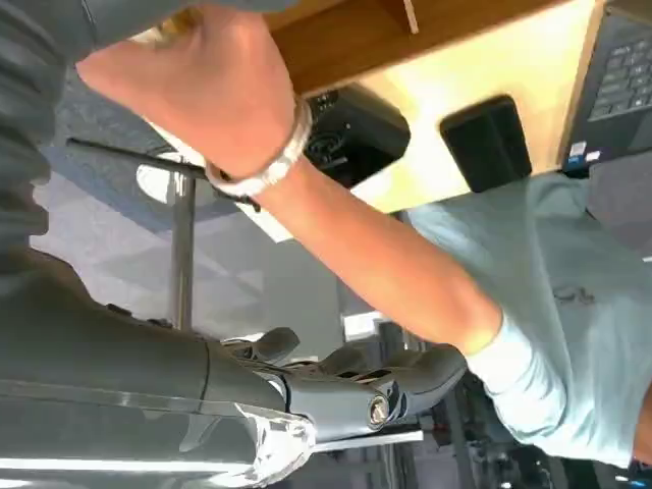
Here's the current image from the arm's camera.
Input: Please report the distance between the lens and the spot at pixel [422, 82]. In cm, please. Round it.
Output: Approximately 43 centimetres
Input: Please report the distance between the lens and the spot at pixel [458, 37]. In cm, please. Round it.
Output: Approximately 23 centimetres
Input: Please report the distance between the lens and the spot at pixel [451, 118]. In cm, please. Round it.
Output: Approximately 48 centimetres
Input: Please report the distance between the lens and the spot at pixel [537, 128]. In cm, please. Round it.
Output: Approximately 51 centimetres
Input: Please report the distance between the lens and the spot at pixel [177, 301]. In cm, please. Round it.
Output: Approximately 150 centimetres
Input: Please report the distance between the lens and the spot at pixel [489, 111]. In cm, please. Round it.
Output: Approximately 46 centimetres
